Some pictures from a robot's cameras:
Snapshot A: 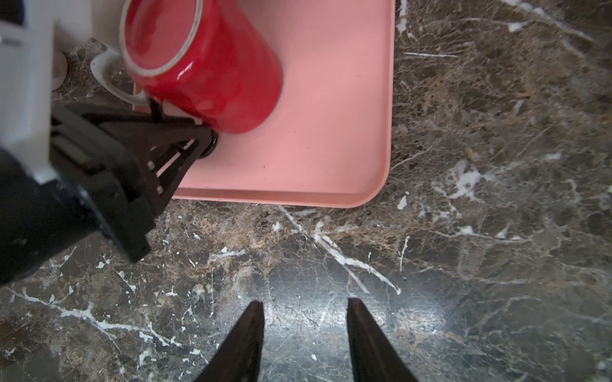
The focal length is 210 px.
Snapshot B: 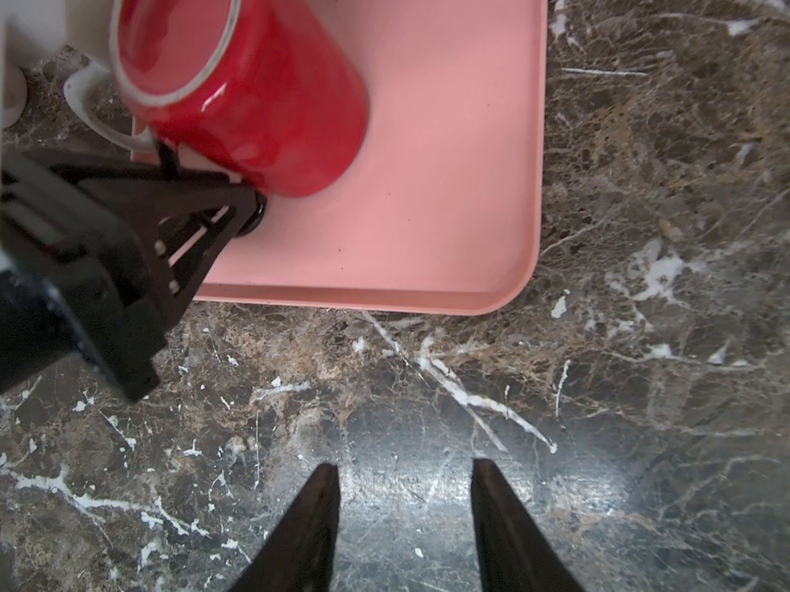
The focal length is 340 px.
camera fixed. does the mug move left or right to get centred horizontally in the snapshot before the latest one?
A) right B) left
A)
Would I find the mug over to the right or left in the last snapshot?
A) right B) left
B)
